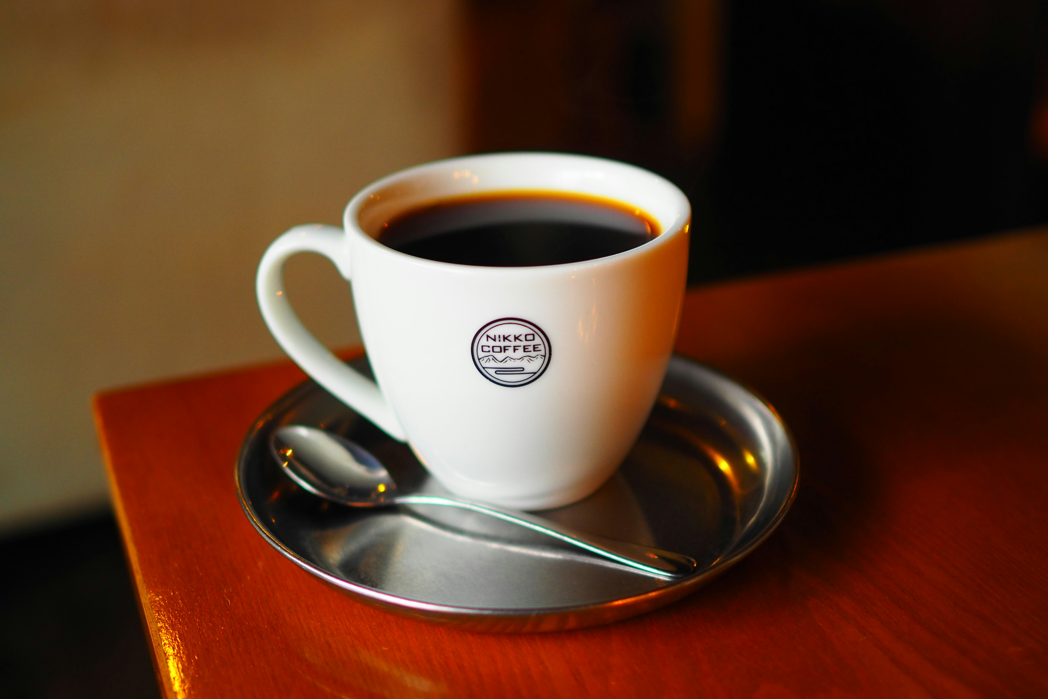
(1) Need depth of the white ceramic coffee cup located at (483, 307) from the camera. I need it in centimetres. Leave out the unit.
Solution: 28.5
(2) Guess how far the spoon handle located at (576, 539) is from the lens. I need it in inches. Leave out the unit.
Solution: 11.7
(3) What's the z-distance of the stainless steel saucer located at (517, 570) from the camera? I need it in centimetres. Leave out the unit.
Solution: 29.8
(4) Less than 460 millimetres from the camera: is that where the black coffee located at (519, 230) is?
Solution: yes
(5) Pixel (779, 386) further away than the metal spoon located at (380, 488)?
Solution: yes
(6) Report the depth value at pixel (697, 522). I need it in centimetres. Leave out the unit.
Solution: 31.7
